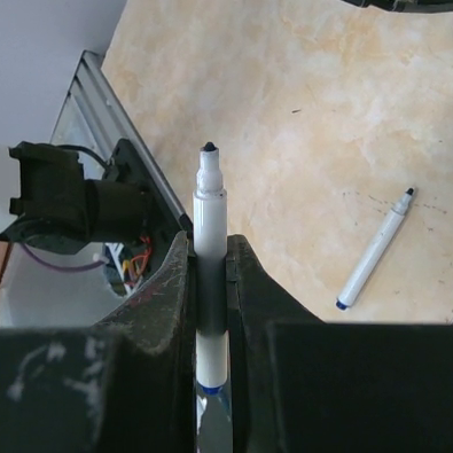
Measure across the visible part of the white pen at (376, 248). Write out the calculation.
Real span ~ 8.6 cm
Edge pixels: (340, 309), (412, 189)
Span in the image = sqrt((412 - 340)**2 + (309 - 189)**2) = 140 px
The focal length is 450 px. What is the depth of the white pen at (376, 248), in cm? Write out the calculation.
Depth = focal length * real span / span in the image = 450 * 8.6 / 140 = 27.6 cm
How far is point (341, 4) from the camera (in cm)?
31.1
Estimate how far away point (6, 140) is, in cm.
69.1
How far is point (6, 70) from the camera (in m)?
0.625
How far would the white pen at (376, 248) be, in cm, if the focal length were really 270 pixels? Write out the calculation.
Depth = focal length * real span / span in the image = 270 * 8.6 / 140 = 16.6 cm
